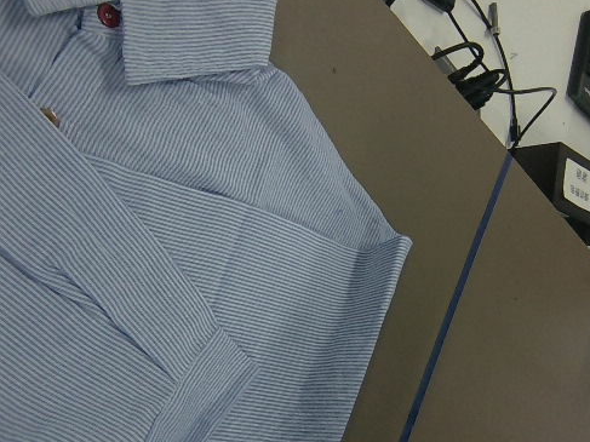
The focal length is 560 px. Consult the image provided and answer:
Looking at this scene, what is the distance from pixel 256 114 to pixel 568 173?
488mm

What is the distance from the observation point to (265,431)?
35.6 cm

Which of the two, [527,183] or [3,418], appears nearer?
[3,418]

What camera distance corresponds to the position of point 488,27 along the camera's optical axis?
724 mm

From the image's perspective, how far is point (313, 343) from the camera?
39.0 centimetres

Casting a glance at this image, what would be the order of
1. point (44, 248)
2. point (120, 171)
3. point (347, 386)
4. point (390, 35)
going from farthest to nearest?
point (390, 35)
point (347, 386)
point (120, 171)
point (44, 248)

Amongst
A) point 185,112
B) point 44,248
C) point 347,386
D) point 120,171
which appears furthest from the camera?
point 347,386

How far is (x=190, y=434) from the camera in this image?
1.067 feet

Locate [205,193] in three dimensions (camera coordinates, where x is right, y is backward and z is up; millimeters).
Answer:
(-54, -341, 17)

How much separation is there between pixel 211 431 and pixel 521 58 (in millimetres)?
655

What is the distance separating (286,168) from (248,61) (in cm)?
7.6

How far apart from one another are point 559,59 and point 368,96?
518 mm

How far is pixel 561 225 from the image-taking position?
622 millimetres

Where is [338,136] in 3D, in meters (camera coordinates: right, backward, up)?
(0.032, -0.420, 0.062)

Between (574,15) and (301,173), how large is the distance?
2.208ft

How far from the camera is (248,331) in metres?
0.361

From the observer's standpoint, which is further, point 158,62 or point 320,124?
point 320,124

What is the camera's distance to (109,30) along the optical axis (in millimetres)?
308

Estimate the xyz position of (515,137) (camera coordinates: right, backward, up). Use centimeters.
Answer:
(28.7, -75.4, 10.8)

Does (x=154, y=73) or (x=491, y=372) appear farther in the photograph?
(x=491, y=372)

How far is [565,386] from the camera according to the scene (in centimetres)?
62.7

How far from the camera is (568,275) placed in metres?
0.632

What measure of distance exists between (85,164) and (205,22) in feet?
0.375
